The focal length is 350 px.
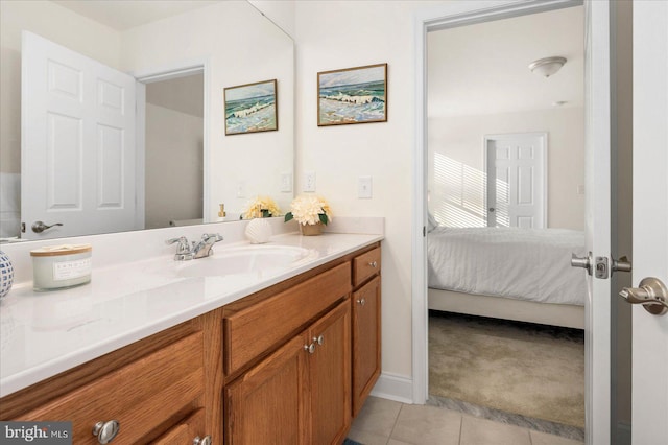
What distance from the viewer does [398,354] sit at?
6.34 feet

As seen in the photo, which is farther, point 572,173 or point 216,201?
point 572,173

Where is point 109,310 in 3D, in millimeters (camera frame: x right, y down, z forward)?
(-389, 152, 605)

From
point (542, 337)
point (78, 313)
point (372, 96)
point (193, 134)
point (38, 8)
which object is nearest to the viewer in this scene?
point (78, 313)

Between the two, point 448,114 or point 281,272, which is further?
point 448,114

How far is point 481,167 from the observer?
589cm

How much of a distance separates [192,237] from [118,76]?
1.99ft

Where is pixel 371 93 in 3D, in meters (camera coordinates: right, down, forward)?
(0.20, -0.71, 1.93)

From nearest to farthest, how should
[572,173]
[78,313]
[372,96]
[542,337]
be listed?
1. [78,313]
2. [372,96]
3. [542,337]
4. [572,173]

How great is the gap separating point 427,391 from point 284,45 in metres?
2.11

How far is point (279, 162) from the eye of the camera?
2.02 m

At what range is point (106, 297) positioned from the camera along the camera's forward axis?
0.70 meters

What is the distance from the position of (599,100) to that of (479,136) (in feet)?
17.4

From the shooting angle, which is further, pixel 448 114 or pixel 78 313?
pixel 448 114

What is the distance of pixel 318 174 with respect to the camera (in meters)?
2.09

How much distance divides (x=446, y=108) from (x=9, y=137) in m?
5.58

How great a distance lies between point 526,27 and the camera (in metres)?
2.94

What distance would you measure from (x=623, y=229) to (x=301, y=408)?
4.38 ft

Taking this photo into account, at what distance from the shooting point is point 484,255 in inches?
114

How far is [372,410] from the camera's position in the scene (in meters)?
1.80

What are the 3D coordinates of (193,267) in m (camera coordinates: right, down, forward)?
(-0.46, 0.15, 1.14)

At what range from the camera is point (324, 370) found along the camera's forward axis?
1.19 meters

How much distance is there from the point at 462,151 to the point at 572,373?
448 cm
